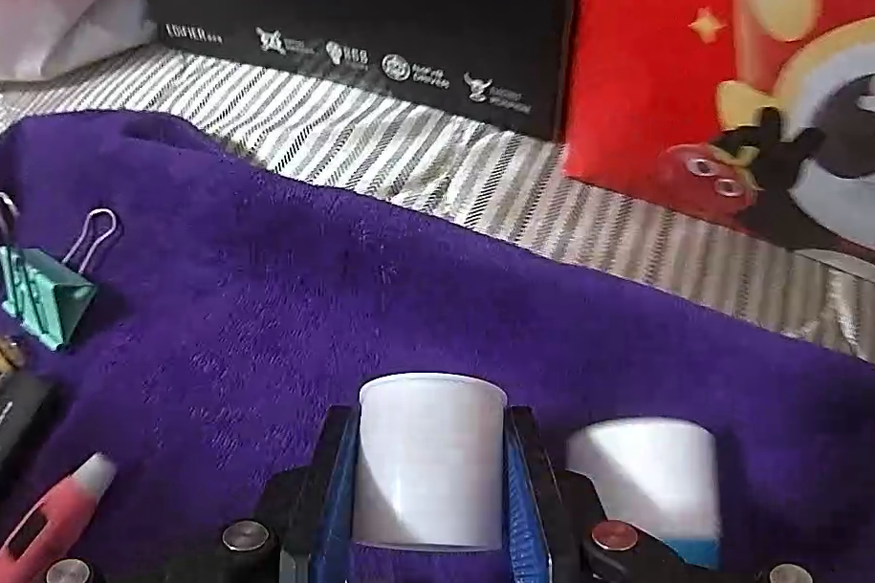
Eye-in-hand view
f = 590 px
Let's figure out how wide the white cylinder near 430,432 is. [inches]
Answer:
~1.0 inches.
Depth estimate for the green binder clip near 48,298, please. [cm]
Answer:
~16.6 centimeters.
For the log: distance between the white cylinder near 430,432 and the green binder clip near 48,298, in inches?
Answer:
~5.7 inches.
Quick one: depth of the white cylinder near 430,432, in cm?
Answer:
~10.1 centimeters.
